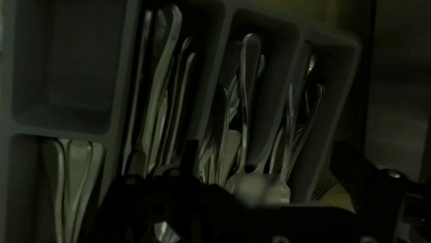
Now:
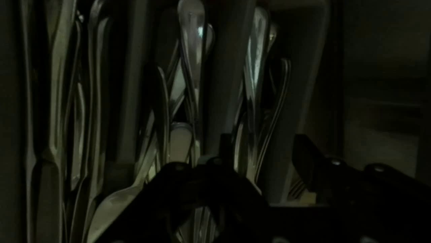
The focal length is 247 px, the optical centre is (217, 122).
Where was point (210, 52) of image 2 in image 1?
[261, 77]
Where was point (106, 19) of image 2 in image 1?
[193, 53]
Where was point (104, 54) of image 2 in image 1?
[188, 77]
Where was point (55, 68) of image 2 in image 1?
[154, 86]
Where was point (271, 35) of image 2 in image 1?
[310, 65]
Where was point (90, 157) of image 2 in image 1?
[166, 150]
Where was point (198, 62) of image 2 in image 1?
[251, 86]
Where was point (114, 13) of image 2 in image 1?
[197, 48]
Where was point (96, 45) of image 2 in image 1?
[184, 71]
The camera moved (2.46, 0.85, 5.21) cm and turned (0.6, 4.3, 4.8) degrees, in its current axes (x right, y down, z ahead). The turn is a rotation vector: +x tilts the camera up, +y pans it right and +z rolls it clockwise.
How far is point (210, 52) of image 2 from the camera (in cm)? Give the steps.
Same point in image 1: (261, 77)
Lens distortion: small
With the camera's turn undone = (261, 77) rotated by (-0.6, -4.3, -4.8) degrees = (238, 77)
Disparity in x = 238 - 210 = 28 px
Pixels from centre = 238 - 217 = 21 px
Depth = (focal length · move right - pixels from centre · move ahead) / disparity = (247 · 2.46 - 21 · 5.21) / 28 = (607.62 - 109.41) / 28 = 498.21 / 28 = 17.8 cm
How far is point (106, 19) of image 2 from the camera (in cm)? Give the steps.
Same point in image 1: (193, 53)
Lens distortion: small
With the camera's turn undone = (193, 53) rotated by (-0.6, -4.3, -4.8) degrees = (169, 58)
Disparity in x = 169 - 106 = 63 px
Pixels from centre = 169 - 217 = -48 px
Depth = (focal length · move right - pixels from centre · move ahead) / disparity = (247 · 2.46 - (-48) · 5.21) / 63 = (607.62 - (-250.08)) / 63 = 857.7 / 63 = 13.6 cm
